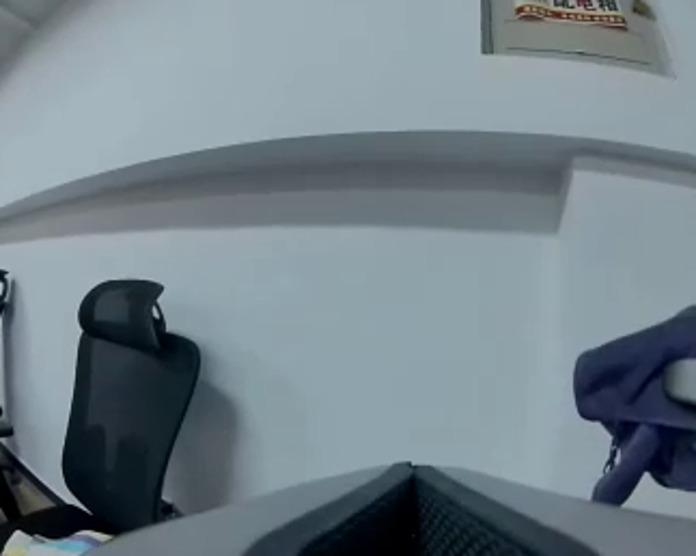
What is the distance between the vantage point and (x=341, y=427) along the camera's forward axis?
76.9 centimetres

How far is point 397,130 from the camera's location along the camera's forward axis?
61.8cm

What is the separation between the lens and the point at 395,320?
2.456 ft

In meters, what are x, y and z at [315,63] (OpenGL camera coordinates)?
(-0.090, 0.507, -0.713)

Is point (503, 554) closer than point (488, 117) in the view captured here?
Yes

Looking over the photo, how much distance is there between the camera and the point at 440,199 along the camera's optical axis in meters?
0.739

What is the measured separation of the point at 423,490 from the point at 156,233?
1204 mm

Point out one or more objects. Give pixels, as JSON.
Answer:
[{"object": "framed sign", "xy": [572, 5]}]

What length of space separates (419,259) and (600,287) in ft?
1.304

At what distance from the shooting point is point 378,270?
2.545 feet

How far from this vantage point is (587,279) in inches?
20.34

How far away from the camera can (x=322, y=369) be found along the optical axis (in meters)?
0.802

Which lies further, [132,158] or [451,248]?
[132,158]

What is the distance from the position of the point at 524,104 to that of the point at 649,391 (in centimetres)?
59.5

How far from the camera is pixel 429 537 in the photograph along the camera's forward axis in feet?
0.275

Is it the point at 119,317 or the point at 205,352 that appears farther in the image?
the point at 205,352

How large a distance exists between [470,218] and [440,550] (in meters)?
0.718

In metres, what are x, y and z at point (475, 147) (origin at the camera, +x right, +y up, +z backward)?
(0.256, 0.278, -0.623)
